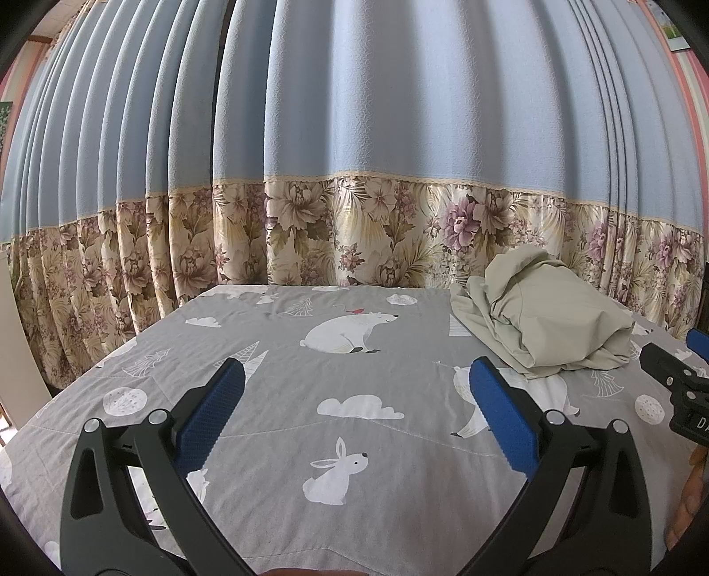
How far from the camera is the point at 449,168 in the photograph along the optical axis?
22.42 inches

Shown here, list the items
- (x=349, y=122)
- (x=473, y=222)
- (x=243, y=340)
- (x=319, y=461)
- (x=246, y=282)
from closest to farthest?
(x=319, y=461)
(x=243, y=340)
(x=349, y=122)
(x=473, y=222)
(x=246, y=282)

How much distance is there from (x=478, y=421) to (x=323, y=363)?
0.605 ft

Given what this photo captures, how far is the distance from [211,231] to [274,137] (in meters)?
0.31

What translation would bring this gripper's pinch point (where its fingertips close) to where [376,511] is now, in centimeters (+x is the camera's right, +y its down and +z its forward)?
(1.5, 11.4, 0.1)

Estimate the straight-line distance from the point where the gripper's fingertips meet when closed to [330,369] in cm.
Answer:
18.4

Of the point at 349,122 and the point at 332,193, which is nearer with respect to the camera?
the point at 349,122

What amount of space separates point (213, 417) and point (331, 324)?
0.34 meters

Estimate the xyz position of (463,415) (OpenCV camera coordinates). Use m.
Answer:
(0.101, 0.122, 0.218)

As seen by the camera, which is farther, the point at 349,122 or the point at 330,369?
the point at 349,122

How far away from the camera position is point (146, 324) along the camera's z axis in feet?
2.19

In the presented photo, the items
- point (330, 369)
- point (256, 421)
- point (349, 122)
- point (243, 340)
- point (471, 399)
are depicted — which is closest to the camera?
point (256, 421)

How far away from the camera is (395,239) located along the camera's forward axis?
2.084ft

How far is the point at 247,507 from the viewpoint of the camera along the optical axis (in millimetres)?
127

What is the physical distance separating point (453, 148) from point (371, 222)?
267 mm

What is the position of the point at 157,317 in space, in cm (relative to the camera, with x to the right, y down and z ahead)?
(-61.1, 10.7, 68.9)

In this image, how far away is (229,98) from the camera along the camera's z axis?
48.9cm

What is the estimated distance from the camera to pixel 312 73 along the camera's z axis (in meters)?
0.49

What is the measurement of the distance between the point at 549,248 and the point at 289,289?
649mm

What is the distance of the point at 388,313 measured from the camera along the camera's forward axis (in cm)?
46.0

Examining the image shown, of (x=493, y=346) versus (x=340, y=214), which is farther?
(x=340, y=214)

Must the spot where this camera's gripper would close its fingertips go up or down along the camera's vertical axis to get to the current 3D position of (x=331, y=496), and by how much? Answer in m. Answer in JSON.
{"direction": "down", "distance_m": 0.110}

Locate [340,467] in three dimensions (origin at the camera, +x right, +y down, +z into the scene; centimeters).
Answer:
(-1.0, 13.7, 17.1)

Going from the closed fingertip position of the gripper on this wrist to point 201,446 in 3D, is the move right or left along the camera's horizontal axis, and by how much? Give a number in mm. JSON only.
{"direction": "left", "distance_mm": 47}

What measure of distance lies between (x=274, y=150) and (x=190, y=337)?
422 mm

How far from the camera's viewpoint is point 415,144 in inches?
22.54

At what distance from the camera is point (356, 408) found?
0.24 m
